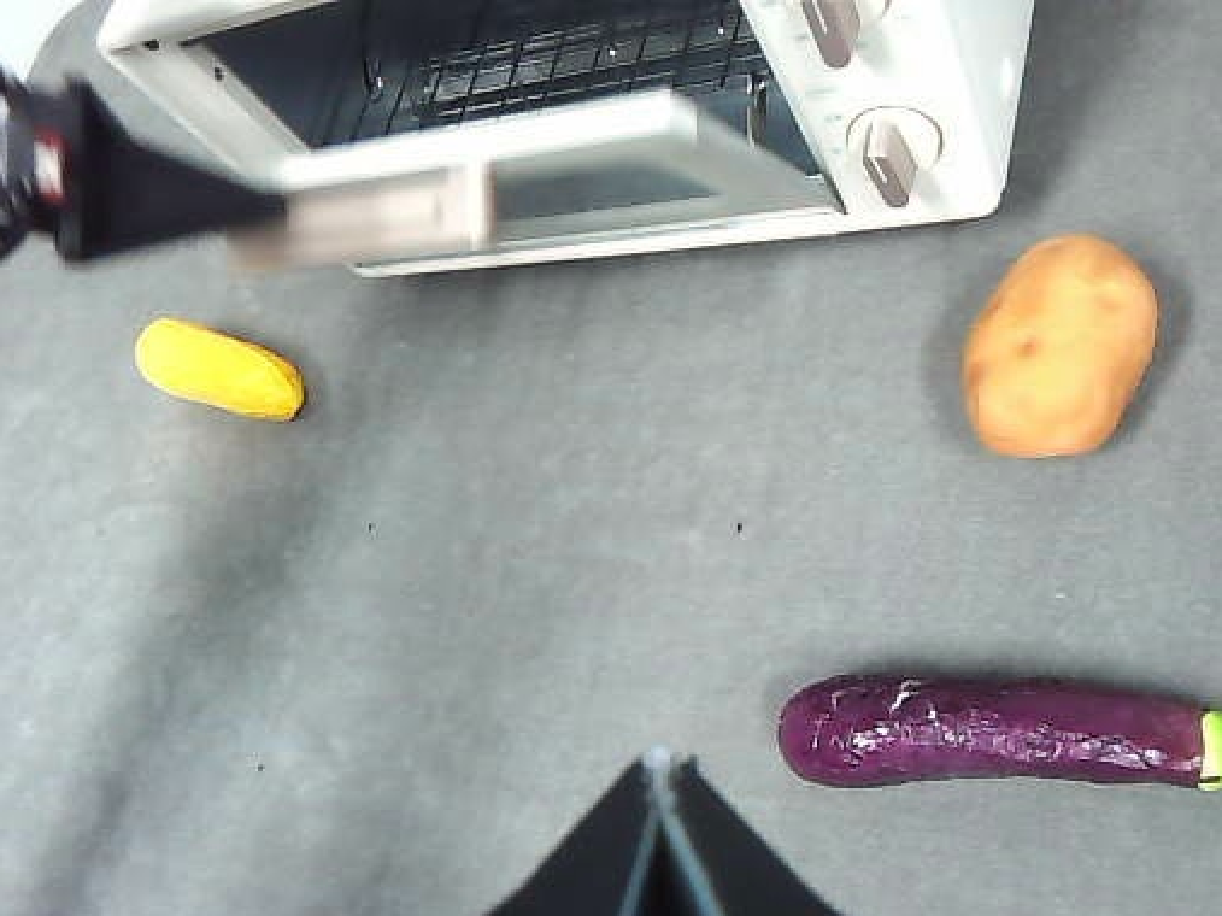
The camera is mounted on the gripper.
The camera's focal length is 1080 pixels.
If you numbered the dark purple eggplant seen at <856, 729> and the potato seen at <1061, 343> from right to left, which would get number 1: the potato seen at <1061, 343> or the dark purple eggplant seen at <856, 729>? Return JSON. Answer: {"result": "the potato"}
Rotate the picture 270 degrees clockwise. Does the dark purple eggplant seen at <856, 729> end up above or below the potato seen at <1061, 343>? Return JSON. Answer: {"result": "below"}
